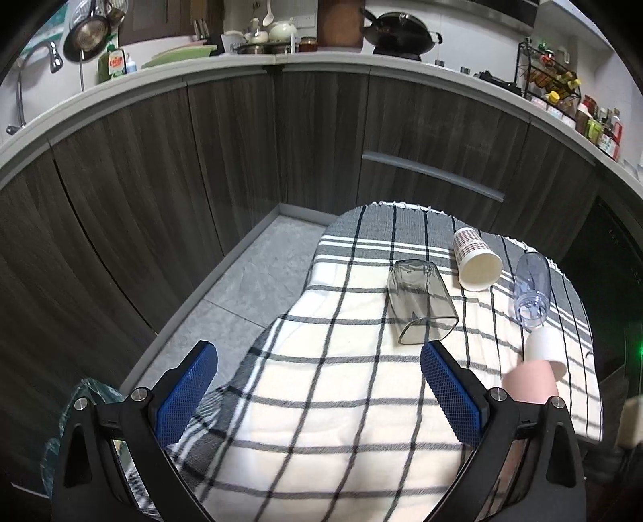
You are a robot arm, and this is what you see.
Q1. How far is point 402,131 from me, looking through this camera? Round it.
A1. 75 cm.

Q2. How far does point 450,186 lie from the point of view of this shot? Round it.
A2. 81 cm.

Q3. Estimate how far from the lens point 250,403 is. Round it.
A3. 22 cm.

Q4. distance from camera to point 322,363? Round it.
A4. 25 cm.

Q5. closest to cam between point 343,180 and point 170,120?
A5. Point 170,120.

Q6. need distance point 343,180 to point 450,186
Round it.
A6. 45 cm.

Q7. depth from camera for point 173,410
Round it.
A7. 6 cm.

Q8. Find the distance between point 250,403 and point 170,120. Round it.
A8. 66 cm.

